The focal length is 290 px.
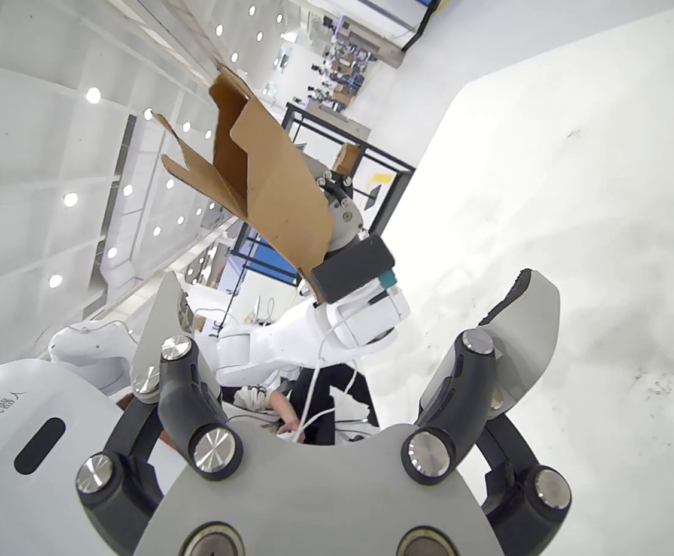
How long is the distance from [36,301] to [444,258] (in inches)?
181.76

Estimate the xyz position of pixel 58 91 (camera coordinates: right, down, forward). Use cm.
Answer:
(-279.1, -184.7, 251.5)

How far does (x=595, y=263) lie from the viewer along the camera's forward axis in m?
0.237

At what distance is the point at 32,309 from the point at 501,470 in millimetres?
4759

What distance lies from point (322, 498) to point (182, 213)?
19.431ft

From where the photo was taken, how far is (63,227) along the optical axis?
320.9 cm

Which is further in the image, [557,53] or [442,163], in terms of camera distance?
[442,163]

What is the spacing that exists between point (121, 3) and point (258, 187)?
4.138m

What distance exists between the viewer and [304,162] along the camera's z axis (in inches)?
9.76

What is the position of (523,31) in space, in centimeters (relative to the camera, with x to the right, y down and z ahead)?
(110.1, -144.7, 146.1)

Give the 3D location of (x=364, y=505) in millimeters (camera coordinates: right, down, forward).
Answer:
(5, 41, 54)

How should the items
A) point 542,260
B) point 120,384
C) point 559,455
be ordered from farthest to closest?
point 120,384 > point 542,260 > point 559,455

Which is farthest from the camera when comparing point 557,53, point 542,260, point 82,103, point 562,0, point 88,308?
point 88,308

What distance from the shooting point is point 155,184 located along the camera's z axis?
4.276 meters

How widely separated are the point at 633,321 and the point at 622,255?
0.183ft

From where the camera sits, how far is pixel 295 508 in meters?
0.053

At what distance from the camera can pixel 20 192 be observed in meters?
2.574

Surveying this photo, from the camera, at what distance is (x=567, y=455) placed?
21.2cm

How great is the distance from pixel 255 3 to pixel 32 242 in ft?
16.315

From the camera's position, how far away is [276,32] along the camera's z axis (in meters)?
4.612

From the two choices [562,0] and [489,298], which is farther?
[562,0]

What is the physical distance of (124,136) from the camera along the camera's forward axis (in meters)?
3.547

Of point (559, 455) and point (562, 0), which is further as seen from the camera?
point (562, 0)
